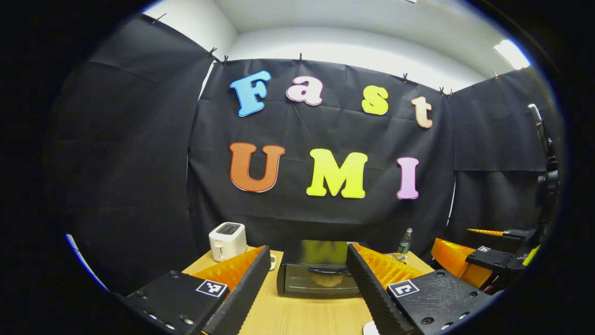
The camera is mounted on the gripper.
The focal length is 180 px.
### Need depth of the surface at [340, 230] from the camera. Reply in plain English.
The camera is 84.3 centimetres from the surface at [340, 230].

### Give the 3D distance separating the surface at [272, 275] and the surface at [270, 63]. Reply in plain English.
I get 135.6 centimetres.

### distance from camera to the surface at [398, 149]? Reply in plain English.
It's about 87.1 centimetres away.

